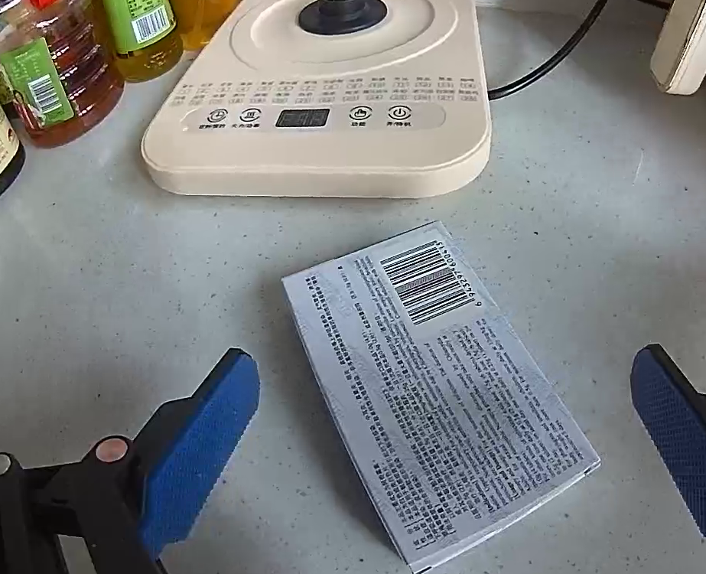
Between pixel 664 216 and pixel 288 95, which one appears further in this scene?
pixel 288 95

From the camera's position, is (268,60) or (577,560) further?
(268,60)

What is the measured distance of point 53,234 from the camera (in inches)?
8.78

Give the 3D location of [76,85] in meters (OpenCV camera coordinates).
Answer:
(-0.186, -0.118, 0.245)

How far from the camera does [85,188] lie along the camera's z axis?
0.788 feet

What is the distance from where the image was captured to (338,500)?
0.470 ft

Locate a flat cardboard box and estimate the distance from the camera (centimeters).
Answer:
(434, 386), 14.0 centimeters

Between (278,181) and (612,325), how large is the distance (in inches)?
5.81

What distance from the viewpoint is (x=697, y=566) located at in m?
0.11

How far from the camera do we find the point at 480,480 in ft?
0.40

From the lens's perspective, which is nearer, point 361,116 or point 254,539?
point 254,539

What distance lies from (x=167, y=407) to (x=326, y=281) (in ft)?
0.27

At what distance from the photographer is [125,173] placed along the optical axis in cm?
24.2

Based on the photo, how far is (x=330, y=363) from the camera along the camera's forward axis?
0.15 metres

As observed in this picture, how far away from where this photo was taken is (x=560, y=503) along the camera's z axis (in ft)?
0.43

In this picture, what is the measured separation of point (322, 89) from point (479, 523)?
19.9 centimetres

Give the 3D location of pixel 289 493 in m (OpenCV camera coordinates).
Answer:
(-0.023, 0.069, 0.146)

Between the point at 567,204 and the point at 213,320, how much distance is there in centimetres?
16.2
